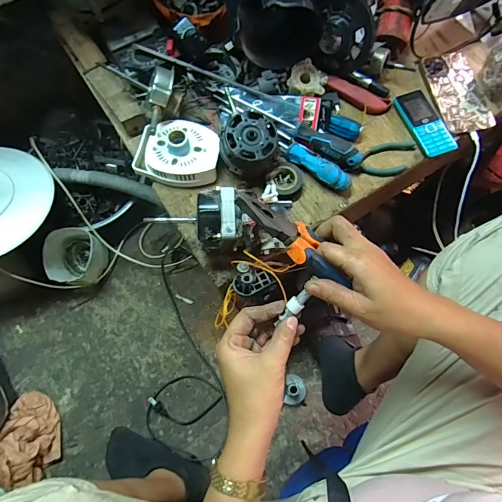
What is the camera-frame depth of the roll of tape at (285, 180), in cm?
56.6
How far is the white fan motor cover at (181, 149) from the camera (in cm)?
57.3
